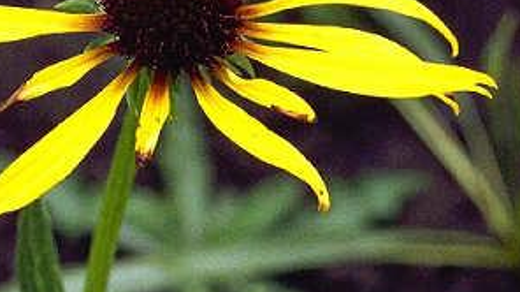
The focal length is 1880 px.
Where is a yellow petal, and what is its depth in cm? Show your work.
Location: (359, 62)
Endpoints: (241, 44), (494, 87)
Apparent size = √((494 − 241)² + (87 − 44)²) = 257 px
True size ≈ 3.3 cm
Distance from the camera = focal length × true size / apparent size = 1880 × 3.3 / 257 = 24.1 cm
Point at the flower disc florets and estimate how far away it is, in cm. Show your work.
Location: (173, 14)
Endpoints: (106, 13), (238, 14)
Apparent size = √((238 − 106)² + (14 − 13)²) = 132 px
True size ≈ 1.8 cm
Distance from the camera = focal length × true size / apparent size = 1880 × 1.8 / 132 = 25.6 cm
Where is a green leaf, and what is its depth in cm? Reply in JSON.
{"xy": [246, 266], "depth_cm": 38.1}
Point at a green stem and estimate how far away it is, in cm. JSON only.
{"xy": [104, 254], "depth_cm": 24.8}
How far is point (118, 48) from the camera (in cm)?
25.8
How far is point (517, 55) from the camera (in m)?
0.47
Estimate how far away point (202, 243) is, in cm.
39.2
